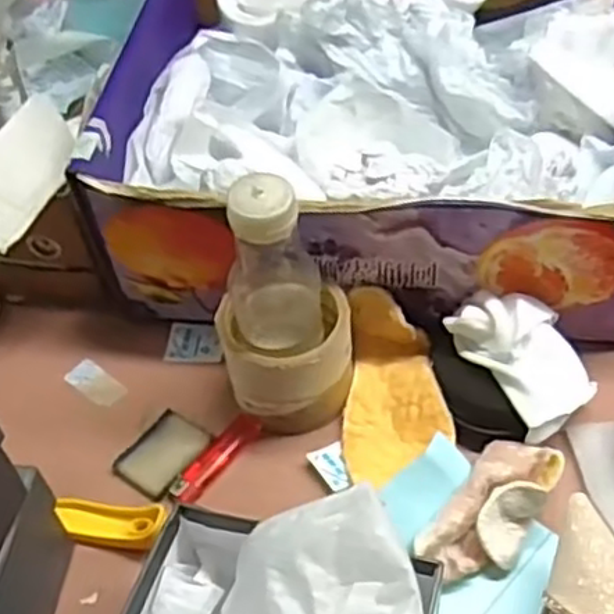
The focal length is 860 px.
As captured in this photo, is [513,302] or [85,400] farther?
[85,400]

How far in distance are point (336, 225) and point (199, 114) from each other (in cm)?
15.6

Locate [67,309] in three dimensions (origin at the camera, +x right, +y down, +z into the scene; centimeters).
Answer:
(-19.3, 0.2, 70.7)

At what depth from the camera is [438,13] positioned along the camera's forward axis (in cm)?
71.8

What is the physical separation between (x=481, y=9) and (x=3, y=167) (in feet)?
1.36

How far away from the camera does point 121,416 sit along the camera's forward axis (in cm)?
63.9

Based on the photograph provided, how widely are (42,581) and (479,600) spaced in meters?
0.27

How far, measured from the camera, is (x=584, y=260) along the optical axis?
1.881 ft

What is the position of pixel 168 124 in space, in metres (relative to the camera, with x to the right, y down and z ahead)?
(-0.105, -0.139, 0.671)

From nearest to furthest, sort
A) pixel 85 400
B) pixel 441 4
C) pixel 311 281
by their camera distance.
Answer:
pixel 311 281, pixel 85 400, pixel 441 4

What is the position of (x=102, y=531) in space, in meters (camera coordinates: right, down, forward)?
(-0.133, 0.146, 0.562)

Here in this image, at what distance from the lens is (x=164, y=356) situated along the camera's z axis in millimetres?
675

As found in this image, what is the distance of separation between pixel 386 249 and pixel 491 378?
115mm

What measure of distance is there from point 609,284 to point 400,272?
0.14 metres

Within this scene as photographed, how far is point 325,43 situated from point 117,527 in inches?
15.80

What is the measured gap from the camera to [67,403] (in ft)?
2.12

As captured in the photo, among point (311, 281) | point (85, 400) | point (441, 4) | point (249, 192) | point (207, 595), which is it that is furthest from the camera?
point (441, 4)

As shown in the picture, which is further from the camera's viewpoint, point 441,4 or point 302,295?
point 441,4

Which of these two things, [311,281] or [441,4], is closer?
[311,281]

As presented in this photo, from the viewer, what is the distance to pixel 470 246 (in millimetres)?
575

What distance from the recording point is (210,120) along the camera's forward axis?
25.79 inches

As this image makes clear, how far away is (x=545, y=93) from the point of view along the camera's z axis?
0.67 meters

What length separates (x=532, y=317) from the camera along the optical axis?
574mm
